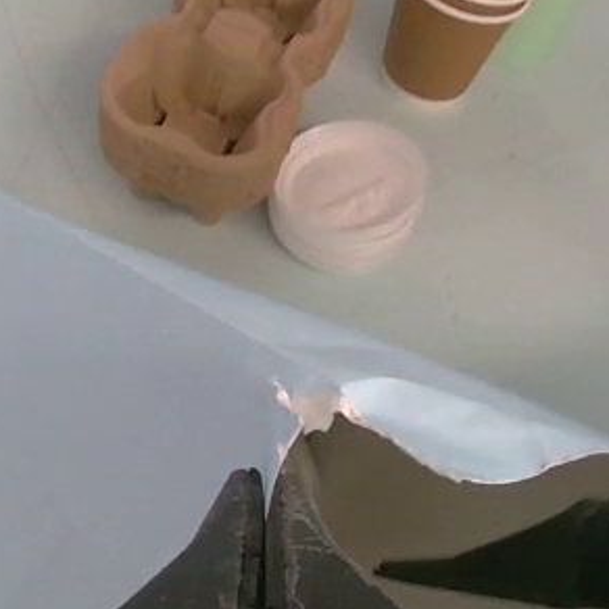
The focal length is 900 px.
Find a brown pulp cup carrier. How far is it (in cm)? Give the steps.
Location: (213, 71)
Endpoints: (145, 27), (301, 102)
Apparent size = sqrt((301 - 145)^2 + (102 - 27)^2) = 173 px
Actual size: about 10.0 cm
Distance = focal length * actual size / apparent size = 900 * 10.0 / 173 = 52.0 cm
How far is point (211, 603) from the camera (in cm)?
8.9
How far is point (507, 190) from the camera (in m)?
0.617
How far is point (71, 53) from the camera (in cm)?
59.9
